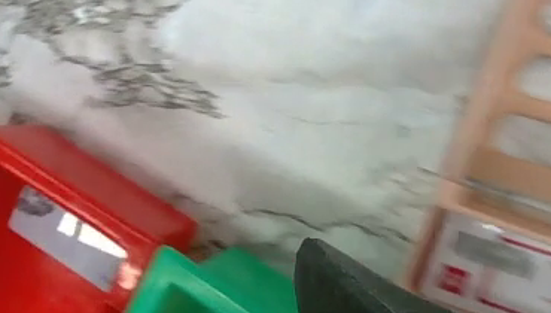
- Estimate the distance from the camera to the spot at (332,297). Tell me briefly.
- Looks like 12.3 centimeters.
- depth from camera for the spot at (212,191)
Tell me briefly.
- The depth is 30.8 centimeters.
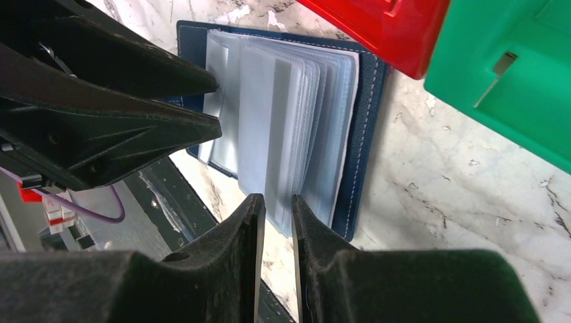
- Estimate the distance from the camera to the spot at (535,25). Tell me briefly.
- Looks like 6.0 centimeters.
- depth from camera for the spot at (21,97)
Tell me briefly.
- The depth is 10.6 centimeters.
